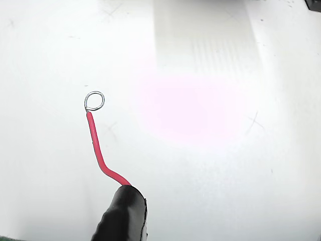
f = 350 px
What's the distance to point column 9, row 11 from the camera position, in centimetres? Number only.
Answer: 30.6
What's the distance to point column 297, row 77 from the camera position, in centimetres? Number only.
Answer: 28.1
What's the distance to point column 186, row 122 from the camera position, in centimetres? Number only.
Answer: 25.9
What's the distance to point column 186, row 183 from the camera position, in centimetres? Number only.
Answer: 24.0
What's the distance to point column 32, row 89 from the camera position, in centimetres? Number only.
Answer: 26.8
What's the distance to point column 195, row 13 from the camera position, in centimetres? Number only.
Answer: 30.6
